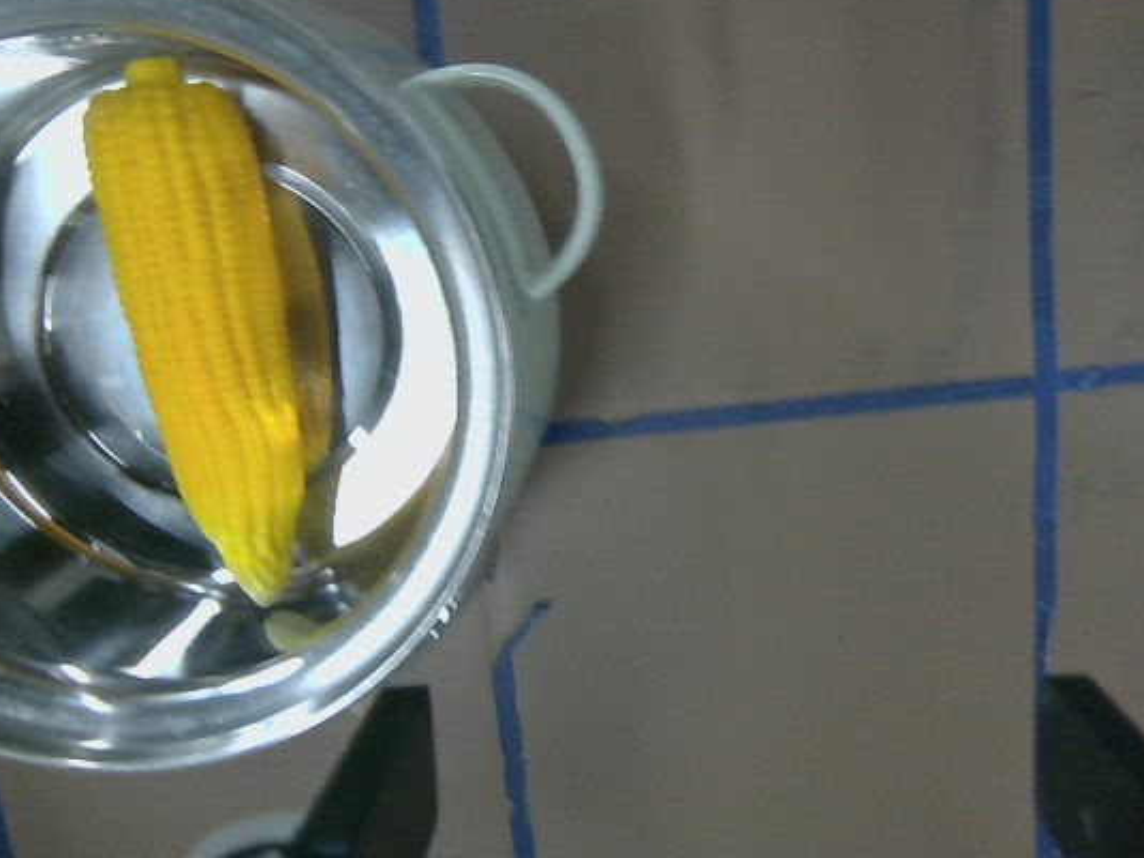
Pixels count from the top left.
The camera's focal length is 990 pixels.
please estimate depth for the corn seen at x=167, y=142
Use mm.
It's about 303 millimeters away.
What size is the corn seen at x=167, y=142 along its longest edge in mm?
Maybe 180 millimeters.
